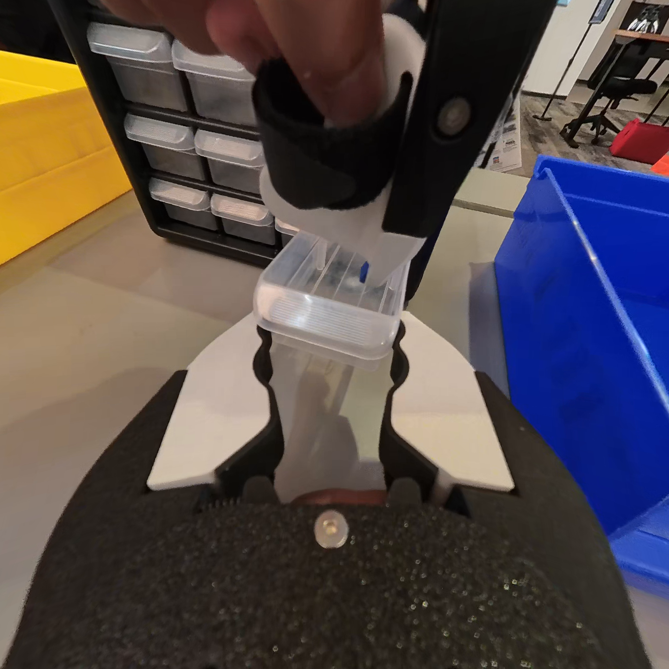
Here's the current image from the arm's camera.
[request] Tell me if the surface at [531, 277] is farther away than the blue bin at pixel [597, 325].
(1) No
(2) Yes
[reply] 2
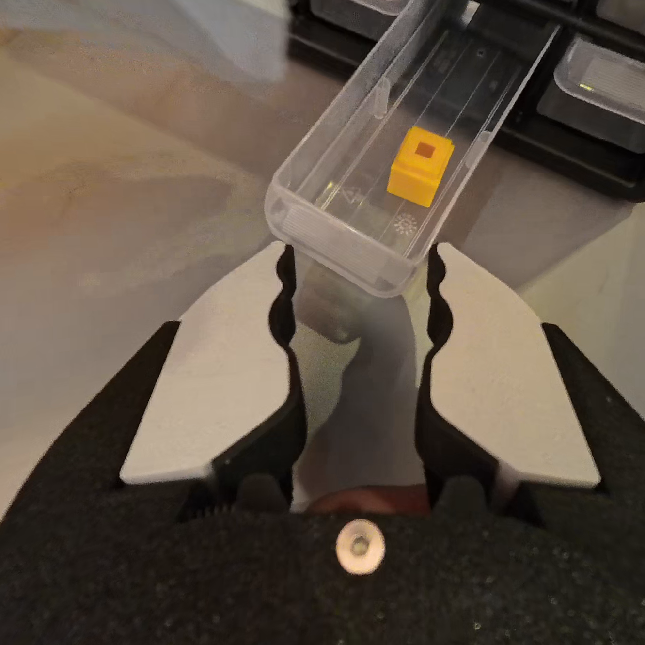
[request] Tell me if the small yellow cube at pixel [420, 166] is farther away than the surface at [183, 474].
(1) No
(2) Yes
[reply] 2
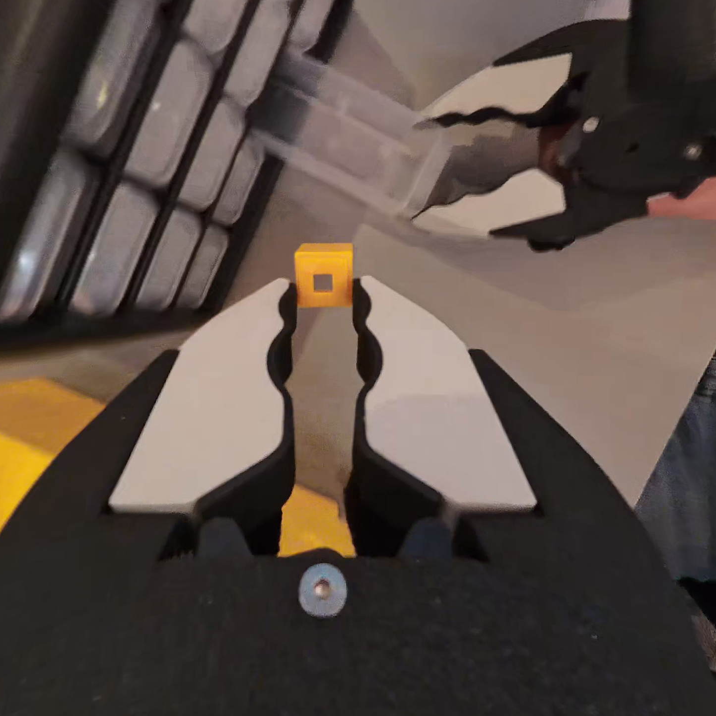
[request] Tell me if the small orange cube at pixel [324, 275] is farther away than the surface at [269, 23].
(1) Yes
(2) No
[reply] 2
